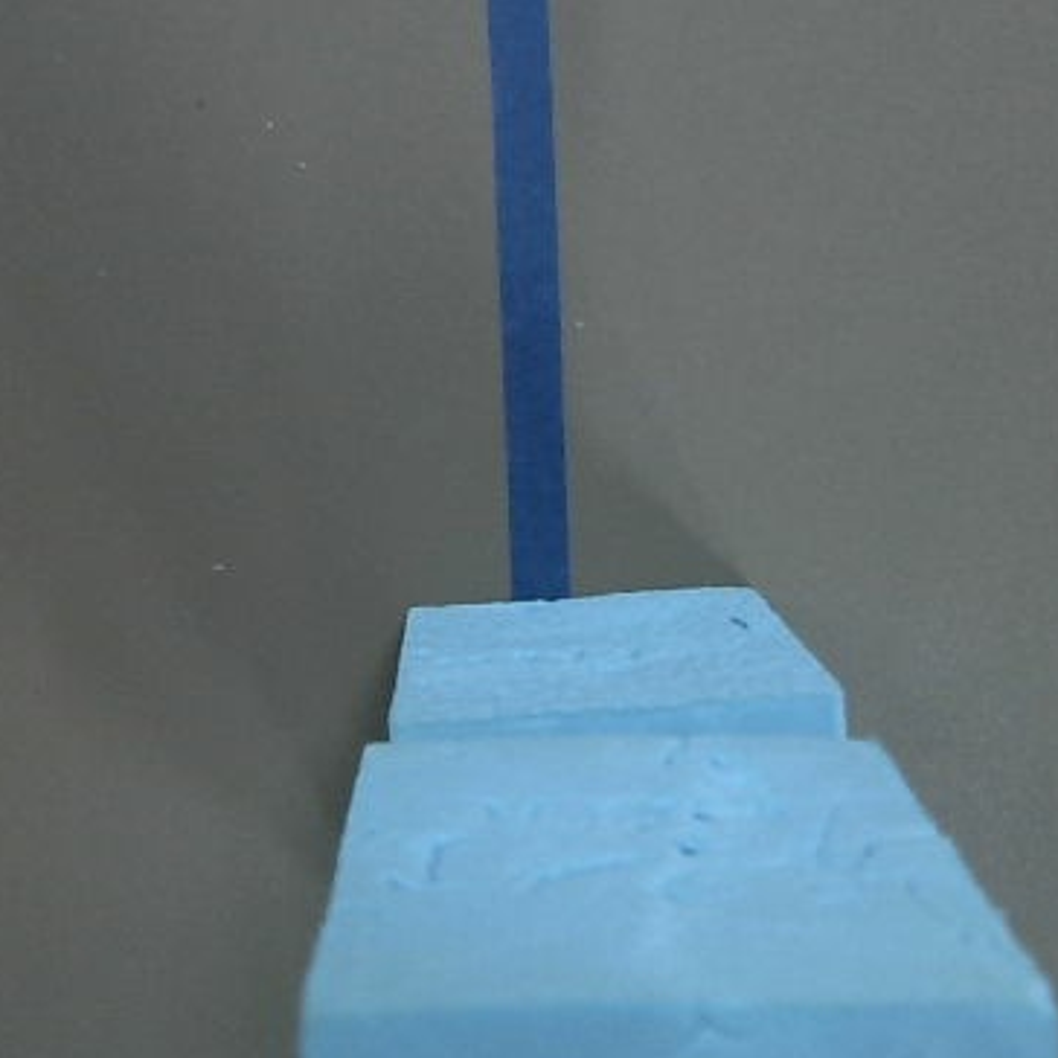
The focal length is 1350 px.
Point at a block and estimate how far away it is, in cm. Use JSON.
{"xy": [701, 658], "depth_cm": 19.0}
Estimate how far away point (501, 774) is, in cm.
14.5
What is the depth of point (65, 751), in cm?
22.2
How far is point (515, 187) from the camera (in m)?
0.22
